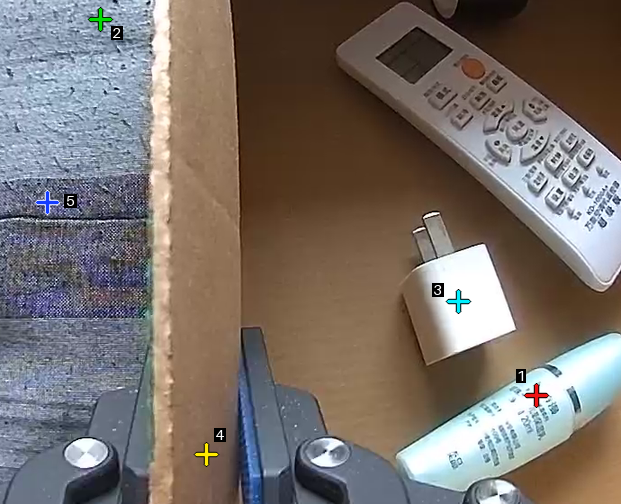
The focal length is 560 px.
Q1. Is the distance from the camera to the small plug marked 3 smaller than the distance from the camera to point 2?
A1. Yes

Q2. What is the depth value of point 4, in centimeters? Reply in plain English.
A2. I'd estimate 7.9 centimetres.

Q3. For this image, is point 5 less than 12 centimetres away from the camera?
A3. No

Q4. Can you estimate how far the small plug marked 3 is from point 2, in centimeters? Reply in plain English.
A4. About 18.5 centimetres, straight-line.

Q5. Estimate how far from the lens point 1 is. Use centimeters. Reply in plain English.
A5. 15.6 centimetres from the camera.

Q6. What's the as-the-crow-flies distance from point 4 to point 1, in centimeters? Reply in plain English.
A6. They're about 11.5 centimetres apart.

